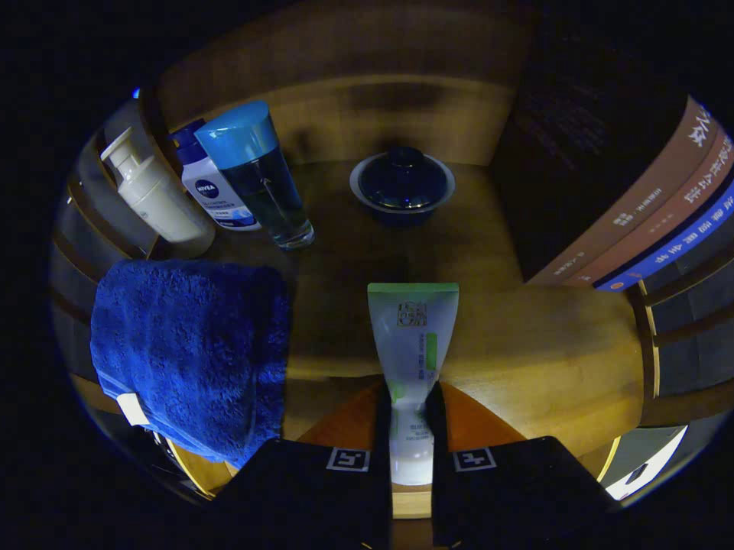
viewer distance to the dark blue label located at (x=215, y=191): 16 centimeters
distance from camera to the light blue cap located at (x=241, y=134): 9 centimeters
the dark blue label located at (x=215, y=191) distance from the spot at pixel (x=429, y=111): 20 centimeters
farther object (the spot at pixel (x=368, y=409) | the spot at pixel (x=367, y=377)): the spot at pixel (x=367, y=377)
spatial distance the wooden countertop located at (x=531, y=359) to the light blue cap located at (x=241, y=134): 24 centimeters
